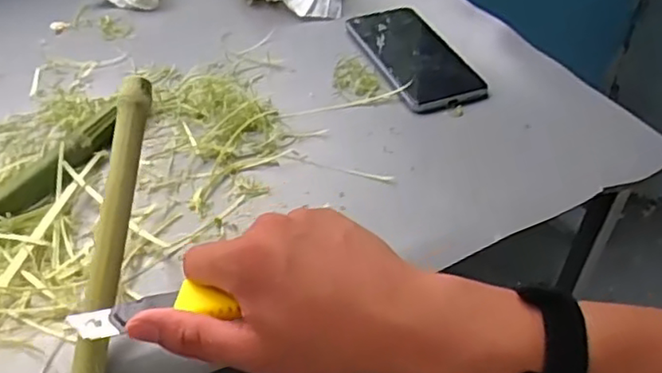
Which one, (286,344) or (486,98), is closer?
(286,344)

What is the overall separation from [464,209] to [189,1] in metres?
0.415

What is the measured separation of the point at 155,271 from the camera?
41.4 cm

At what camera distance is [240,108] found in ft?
1.728

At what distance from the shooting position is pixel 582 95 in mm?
549

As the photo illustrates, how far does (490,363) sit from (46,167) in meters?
0.341

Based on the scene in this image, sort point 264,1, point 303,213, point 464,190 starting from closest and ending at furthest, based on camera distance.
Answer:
point 303,213 → point 464,190 → point 264,1

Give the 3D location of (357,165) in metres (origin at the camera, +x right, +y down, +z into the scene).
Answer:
(0.020, -0.016, 0.493)

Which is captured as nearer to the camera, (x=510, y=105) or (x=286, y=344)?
(x=286, y=344)

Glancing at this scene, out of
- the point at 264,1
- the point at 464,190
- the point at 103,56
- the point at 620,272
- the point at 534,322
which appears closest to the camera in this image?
the point at 534,322

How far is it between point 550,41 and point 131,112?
1571mm

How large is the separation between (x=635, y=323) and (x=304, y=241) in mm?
165

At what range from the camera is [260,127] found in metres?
0.518

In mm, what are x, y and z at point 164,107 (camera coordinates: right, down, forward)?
(-141, -66, 540)

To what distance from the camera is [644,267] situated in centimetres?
164.1

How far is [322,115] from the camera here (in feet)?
1.774

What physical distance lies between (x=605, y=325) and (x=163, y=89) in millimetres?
409

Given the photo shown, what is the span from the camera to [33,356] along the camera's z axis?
351 mm

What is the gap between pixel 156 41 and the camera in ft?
2.111

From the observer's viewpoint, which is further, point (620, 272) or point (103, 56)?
point (620, 272)

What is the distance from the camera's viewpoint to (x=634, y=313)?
1.045ft

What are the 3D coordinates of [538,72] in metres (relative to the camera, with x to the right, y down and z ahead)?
(0.185, -0.101, 0.572)

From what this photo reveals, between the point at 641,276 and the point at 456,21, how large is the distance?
1260 millimetres
